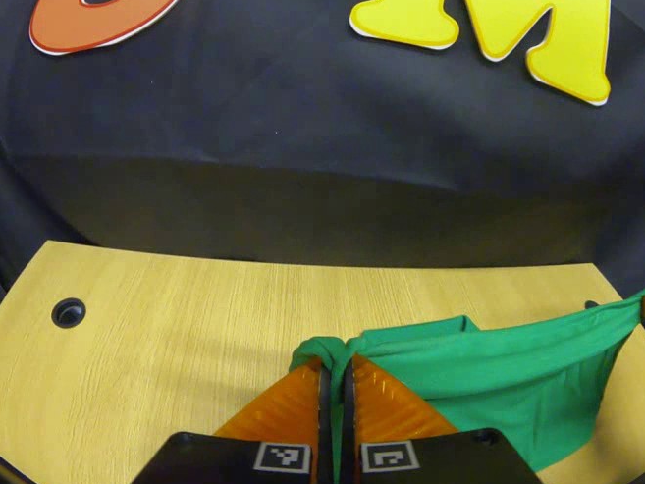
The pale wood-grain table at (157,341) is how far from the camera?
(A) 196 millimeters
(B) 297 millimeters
(B) 297 millimeters
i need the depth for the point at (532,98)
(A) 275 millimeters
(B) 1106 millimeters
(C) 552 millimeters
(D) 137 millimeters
(A) 275 millimeters
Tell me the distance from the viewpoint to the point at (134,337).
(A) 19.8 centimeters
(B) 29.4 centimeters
(B) 29.4 centimeters
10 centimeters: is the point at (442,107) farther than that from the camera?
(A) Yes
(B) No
(A) Yes
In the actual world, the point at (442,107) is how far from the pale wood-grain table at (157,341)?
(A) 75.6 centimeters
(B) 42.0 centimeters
(B) 42.0 centimeters
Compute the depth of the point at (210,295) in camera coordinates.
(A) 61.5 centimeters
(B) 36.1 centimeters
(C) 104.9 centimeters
(B) 36.1 centimeters
